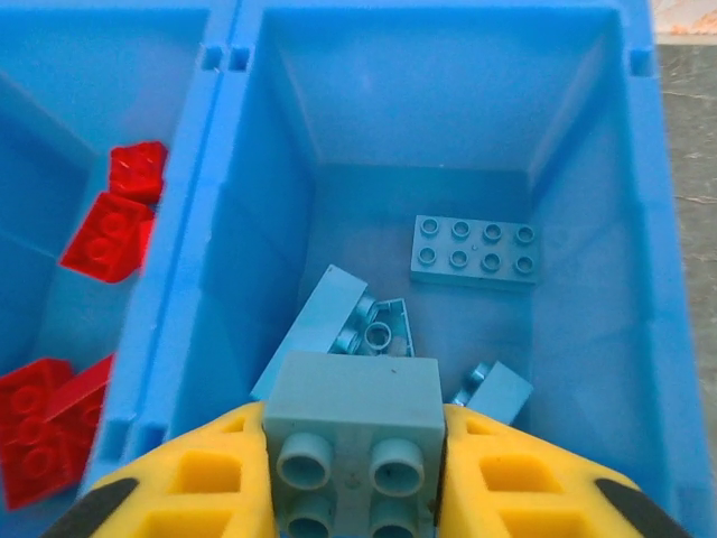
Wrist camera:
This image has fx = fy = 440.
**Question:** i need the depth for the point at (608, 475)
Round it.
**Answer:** approx. 6 cm

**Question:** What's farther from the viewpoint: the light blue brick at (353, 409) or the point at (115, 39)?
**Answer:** the point at (115, 39)

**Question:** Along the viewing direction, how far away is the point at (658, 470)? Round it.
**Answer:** approx. 11 cm

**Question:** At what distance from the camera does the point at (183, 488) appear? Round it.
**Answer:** approx. 7 cm

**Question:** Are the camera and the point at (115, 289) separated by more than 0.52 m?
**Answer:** no

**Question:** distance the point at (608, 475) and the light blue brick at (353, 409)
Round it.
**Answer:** approx. 4 cm

